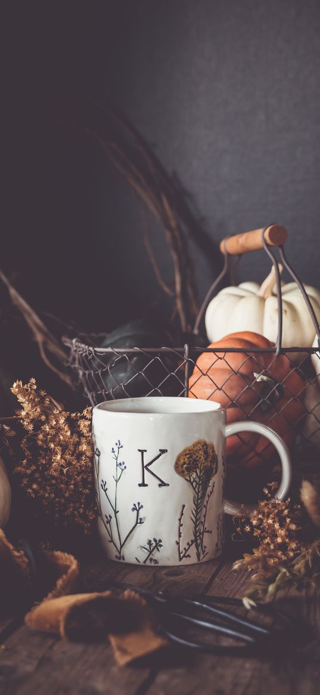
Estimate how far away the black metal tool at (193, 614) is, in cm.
44.6
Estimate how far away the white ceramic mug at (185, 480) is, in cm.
55.1
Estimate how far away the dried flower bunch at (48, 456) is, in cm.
61.8
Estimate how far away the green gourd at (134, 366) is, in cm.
77.3
